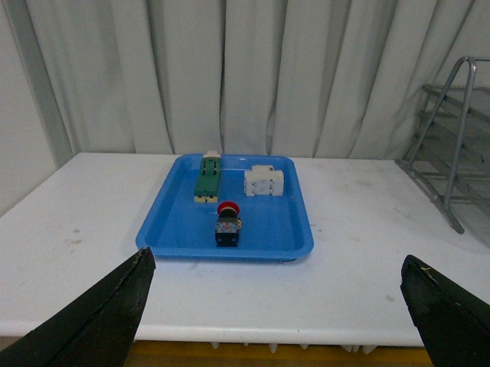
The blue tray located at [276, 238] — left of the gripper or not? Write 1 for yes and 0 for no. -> 0
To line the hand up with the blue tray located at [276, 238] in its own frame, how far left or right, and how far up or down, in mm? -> Right by 43mm; down by 255mm
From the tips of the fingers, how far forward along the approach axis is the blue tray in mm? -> Roughly 319mm
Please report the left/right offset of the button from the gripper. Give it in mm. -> Left by 35mm
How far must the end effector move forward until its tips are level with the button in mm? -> Roughly 309mm
